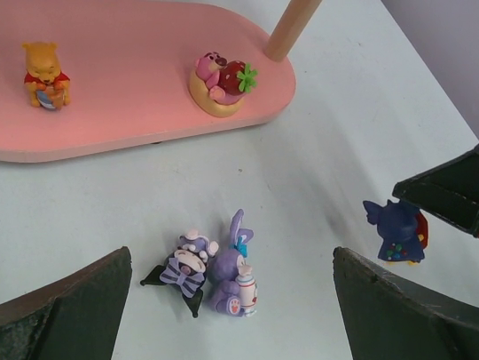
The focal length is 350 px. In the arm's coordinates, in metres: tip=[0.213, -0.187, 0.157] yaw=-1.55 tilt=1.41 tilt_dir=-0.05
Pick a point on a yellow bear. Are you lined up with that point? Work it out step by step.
Yellow bear: pixel (45, 76)
Spot straight below the gripper: (157, 326)
Error right in the image ≈ -0.114 m
Error up in the image ≈ 0.159 m
Image right, in the arm's axes = (cos(yaw), sin(yaw)) = (cos(-1.55), sin(-1.55)) = (0.021, -1.000)
Image up, in the arm's axes = (-sin(yaw), cos(yaw)) = (1.000, 0.021)
Move = error right · image right + error up · image up = -0.114 · (0.021, -1.000) + 0.159 · (1.000, 0.021) = (0.157, 0.117) m
Goal = tip + move = (0.213, -0.187) + (0.157, 0.117) = (0.370, -0.070) m
Distance to move = √(0.157² + 0.117²) = 0.196 m
Lined up (within 0.02 m)? 0.196 ≥ 0.02, so no
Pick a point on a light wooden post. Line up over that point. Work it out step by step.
Light wooden post: pixel (297, 15)
Spot straight below the gripper: (157, 326)
Error right in the image ≈ 0.104 m
Error up in the image ≈ 0.327 m
Image right, in the arm's axes = (cos(yaw), sin(yaw)) = (cos(-1.55), sin(-1.55)) = (0.021, -1.000)
Image up, in the arm's axes = (-sin(yaw), cos(yaw)) = (1.000, 0.021)
Move = error right · image right + error up · image up = 0.104 · (0.021, -1.000) + 0.327 · (1.000, 0.021) = (0.329, -0.097) m
Goal = tip + move = (0.213, -0.187) + (0.329, -0.097) = (0.542, -0.284) m
Distance to move = √(0.329² + (-0.097)²) = 0.343 m
Lined up before moving (within 0.02 m)? 0.343 ≥ 0.02, so no
